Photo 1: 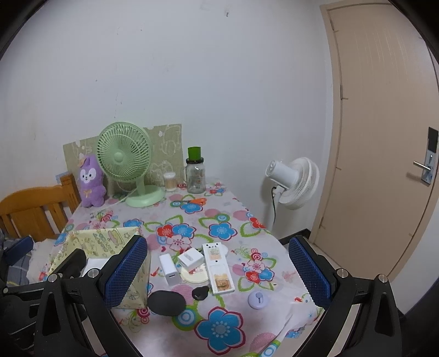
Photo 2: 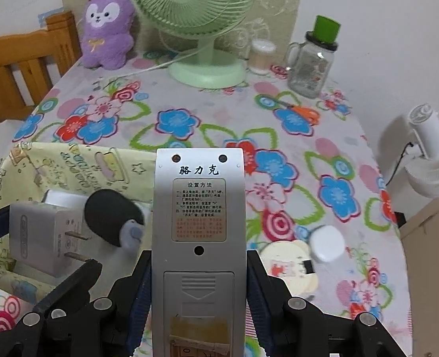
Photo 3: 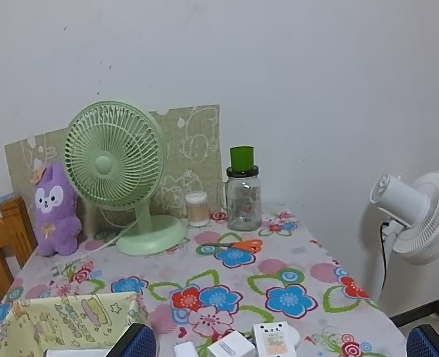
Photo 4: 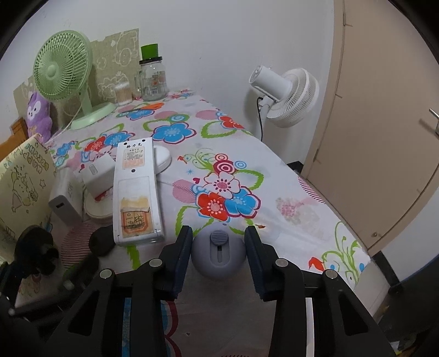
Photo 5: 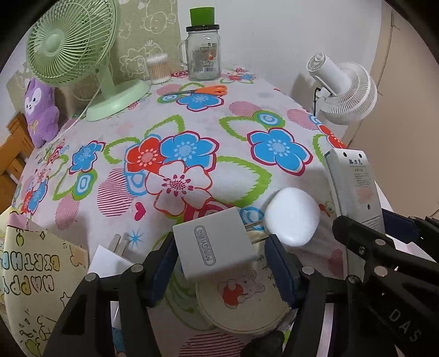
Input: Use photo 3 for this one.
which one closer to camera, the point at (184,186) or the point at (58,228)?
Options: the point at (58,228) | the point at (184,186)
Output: the point at (58,228)
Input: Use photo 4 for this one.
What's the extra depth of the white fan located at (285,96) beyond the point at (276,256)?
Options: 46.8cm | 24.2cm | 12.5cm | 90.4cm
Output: 46.8cm
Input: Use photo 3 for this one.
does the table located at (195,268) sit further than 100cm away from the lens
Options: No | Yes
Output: No
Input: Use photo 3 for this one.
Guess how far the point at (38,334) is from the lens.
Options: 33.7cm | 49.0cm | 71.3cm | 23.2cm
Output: 33.7cm
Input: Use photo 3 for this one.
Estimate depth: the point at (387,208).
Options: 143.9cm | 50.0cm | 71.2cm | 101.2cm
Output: 71.2cm
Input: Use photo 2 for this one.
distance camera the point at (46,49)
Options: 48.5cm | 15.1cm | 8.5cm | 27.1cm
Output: 48.5cm
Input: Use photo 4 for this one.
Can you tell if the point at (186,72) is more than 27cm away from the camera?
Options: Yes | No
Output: Yes
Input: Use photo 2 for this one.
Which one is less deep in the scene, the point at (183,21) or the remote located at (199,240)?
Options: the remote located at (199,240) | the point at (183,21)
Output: the remote located at (199,240)
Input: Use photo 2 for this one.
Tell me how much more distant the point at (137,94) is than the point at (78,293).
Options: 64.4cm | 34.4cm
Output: 34.4cm
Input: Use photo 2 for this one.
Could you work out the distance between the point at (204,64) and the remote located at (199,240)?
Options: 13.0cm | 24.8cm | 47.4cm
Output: 47.4cm
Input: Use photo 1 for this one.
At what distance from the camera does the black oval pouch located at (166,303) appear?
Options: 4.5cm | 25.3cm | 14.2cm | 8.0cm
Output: 25.3cm
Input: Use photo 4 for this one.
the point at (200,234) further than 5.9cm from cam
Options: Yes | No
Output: Yes
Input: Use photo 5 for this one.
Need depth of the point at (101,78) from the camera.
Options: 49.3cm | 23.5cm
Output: 23.5cm
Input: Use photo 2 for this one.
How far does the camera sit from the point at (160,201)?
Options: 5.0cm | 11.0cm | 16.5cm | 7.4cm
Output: 11.0cm
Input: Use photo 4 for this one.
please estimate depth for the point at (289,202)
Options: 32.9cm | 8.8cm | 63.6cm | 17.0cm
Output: 17.0cm
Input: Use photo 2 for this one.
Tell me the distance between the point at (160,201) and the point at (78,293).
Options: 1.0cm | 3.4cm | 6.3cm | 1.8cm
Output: 6.3cm
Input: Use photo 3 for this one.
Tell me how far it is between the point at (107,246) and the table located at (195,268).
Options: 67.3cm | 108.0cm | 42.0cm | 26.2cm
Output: 26.2cm
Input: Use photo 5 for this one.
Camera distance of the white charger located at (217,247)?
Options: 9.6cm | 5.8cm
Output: 9.6cm
